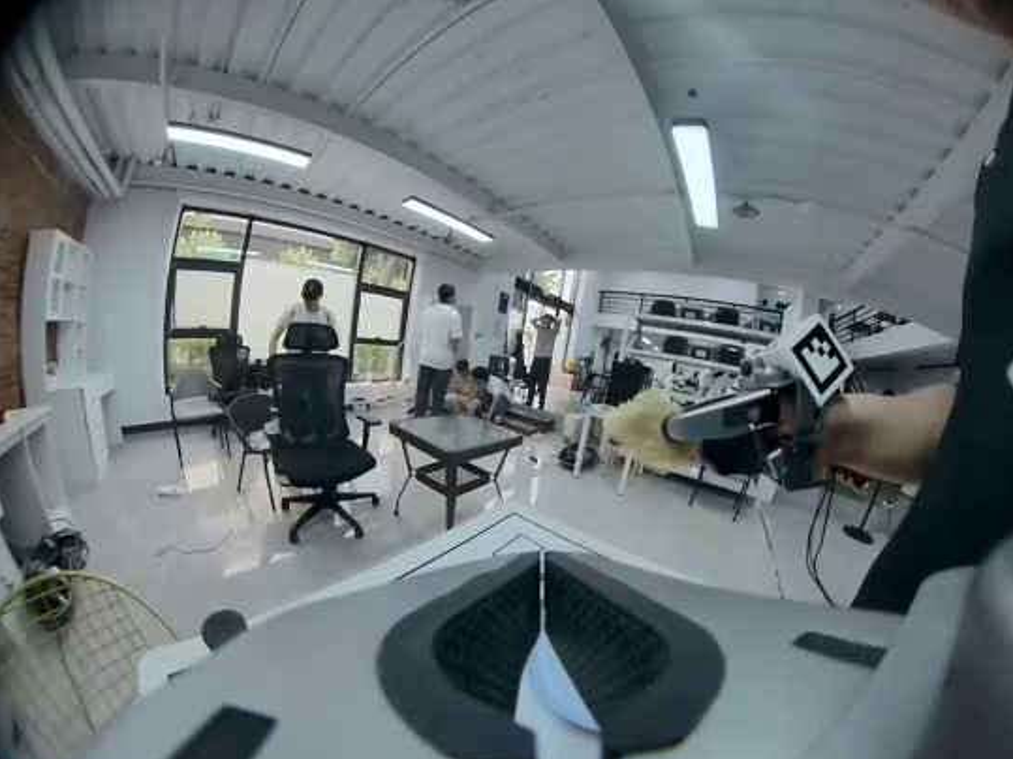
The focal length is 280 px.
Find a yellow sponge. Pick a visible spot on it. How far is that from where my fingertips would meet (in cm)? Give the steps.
Where the fingertips would meet: pixel (558, 546), depth: about 11.0 cm
Yellow sponge: pixel (636, 427), depth: about 27.6 cm
Forward = object depth - fingertip depth = 27.6 - 11.0 = 16.6 cm
Right of the fingertips: about 8.9 cm
Down from the fingertips: about -4.3 cm
Total distance = sqrt(forward^2 + right^2 + down^2) = sqrt(16.6^2 + 8.9^2 + (-4.3)^2) = 19.3 cm
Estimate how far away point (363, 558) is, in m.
1.32
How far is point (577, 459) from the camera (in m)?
2.93
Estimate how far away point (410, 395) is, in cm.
447.9
